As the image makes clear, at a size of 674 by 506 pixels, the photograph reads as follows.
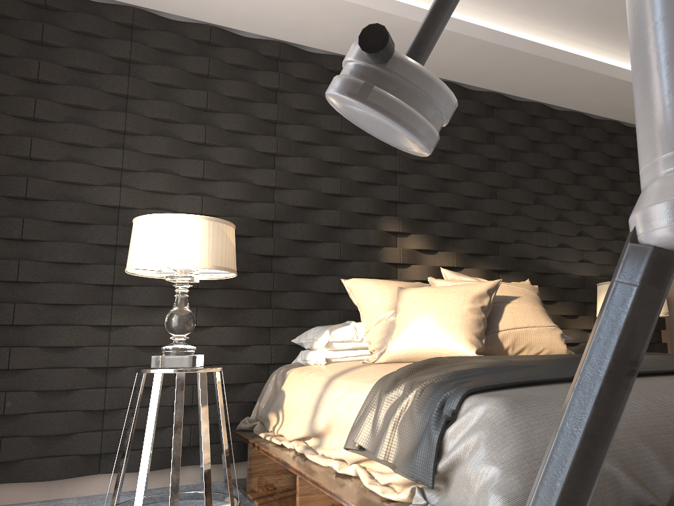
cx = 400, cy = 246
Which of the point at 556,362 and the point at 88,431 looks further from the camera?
the point at 88,431

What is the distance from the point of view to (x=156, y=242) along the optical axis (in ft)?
7.77

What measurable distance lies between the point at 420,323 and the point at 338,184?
132cm

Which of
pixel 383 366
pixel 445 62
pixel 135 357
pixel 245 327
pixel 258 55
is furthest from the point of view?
pixel 445 62

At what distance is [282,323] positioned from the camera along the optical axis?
127 inches

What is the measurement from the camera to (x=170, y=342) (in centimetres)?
295

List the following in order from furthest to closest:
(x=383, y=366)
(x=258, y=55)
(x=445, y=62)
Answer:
1. (x=445, y=62)
2. (x=258, y=55)
3. (x=383, y=366)

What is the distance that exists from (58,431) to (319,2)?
247cm

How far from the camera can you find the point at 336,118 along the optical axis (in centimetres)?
357

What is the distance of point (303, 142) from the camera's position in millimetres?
3472

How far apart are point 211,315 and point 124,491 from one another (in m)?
0.93

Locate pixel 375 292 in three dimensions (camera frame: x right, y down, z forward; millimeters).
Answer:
(-127, 229, 2914)

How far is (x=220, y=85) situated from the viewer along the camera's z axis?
129 inches

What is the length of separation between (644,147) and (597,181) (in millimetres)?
4529

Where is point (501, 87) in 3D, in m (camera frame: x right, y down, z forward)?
(0.72, -1.14, 4.13)

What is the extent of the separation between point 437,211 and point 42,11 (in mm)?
2435

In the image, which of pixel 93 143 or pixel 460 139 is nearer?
pixel 93 143

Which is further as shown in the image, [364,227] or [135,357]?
[364,227]

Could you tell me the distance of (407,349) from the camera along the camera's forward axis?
2.49m

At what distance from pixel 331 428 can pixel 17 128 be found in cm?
211

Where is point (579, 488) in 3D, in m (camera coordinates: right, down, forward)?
(0.08, 0.10, 0.25)

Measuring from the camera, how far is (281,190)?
11.1 feet

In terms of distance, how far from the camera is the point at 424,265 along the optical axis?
12.1 feet
